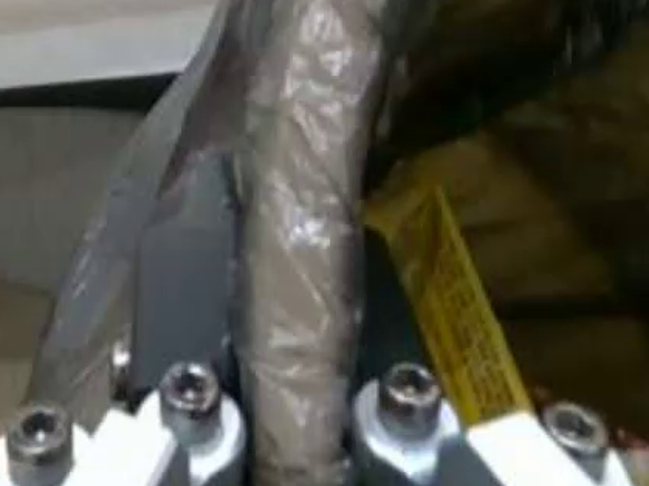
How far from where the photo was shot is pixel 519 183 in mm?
258

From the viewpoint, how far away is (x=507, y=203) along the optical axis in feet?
0.86

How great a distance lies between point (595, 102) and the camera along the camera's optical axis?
23.8 cm

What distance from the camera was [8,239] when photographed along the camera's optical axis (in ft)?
1.93

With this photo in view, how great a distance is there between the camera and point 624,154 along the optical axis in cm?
24.6

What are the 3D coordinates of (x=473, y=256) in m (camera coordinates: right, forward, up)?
(0.049, 0.271, -0.003)

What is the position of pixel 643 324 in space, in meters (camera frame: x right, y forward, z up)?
(0.102, 0.272, -0.020)

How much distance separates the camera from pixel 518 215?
26.4cm

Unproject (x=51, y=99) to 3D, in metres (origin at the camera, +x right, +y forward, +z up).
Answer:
(-0.194, 0.515, 0.077)

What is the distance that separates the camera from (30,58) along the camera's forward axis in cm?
41.5

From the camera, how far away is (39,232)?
0.58 metres

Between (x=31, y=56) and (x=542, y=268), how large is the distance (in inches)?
11.52

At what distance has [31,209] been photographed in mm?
572
